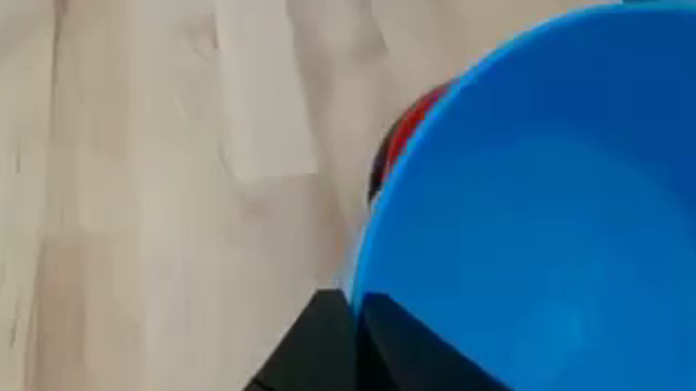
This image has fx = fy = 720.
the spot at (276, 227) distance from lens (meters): 0.351
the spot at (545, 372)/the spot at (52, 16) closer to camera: spot at (545, 372)
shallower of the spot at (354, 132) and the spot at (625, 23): spot at (625, 23)
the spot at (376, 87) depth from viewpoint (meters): 0.419
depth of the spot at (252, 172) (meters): 0.371
